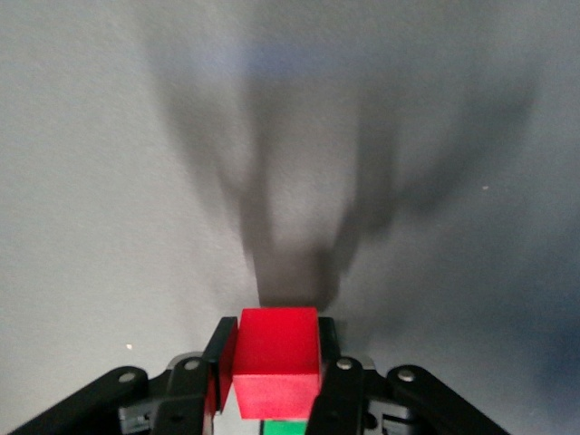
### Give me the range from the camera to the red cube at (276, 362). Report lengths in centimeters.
13.8cm

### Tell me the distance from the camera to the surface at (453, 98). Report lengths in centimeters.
13.1cm

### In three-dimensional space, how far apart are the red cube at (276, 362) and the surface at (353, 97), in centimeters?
10.7cm

